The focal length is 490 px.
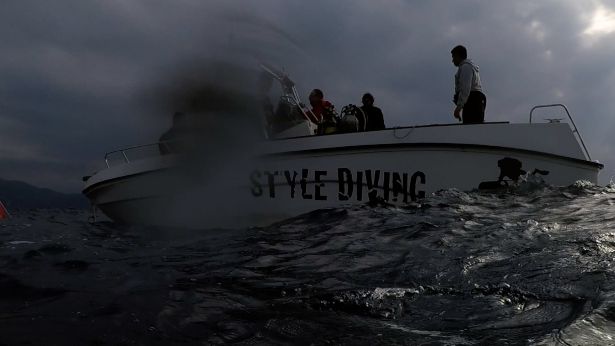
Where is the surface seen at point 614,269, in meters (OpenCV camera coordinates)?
(1.53, 0.48, 2.40)

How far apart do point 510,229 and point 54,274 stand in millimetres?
3210

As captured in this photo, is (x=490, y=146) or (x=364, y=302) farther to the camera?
(x=490, y=146)

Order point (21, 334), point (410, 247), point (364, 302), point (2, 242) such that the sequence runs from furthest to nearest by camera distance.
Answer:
point (2, 242) > point (410, 247) > point (364, 302) > point (21, 334)

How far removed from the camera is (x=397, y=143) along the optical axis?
630 cm

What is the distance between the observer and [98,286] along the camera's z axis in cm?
263

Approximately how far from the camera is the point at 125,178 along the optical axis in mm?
7882

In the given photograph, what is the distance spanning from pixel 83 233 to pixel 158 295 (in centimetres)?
490

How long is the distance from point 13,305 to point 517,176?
5.60 m

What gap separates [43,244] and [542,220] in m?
4.58

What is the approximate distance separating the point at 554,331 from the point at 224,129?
628cm

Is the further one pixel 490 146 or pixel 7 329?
pixel 490 146

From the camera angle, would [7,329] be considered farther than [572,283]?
No

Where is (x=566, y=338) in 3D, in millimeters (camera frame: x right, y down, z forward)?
(858, 547, 1591)

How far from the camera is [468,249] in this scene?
318 cm

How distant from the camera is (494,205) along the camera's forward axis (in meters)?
5.17

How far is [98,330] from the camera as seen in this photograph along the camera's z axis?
1.84 metres

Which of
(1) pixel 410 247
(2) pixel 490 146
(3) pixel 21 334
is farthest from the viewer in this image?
(2) pixel 490 146

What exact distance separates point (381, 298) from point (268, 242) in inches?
86.0

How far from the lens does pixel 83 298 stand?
2.35 meters

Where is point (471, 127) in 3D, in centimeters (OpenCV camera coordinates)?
(208, -58, 617)

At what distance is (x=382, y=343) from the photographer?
165 centimetres

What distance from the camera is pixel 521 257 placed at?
9.29 feet
